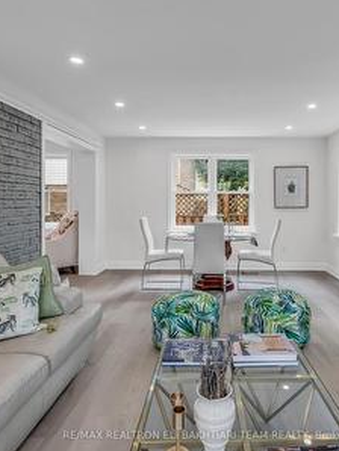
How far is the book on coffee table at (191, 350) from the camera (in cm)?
209.9
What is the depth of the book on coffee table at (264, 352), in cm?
204.4
